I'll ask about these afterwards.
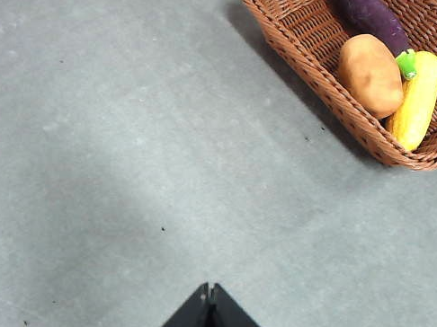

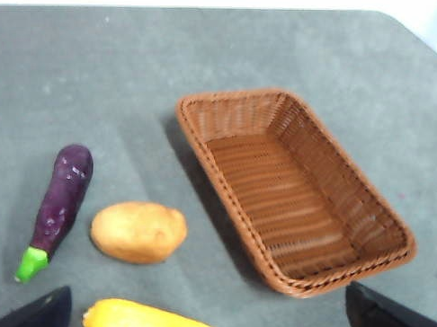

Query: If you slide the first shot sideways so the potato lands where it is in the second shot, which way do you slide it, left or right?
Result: left
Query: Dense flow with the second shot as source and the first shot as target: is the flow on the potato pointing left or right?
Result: right
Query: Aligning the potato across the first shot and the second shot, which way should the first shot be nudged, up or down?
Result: down
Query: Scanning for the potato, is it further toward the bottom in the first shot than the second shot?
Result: no
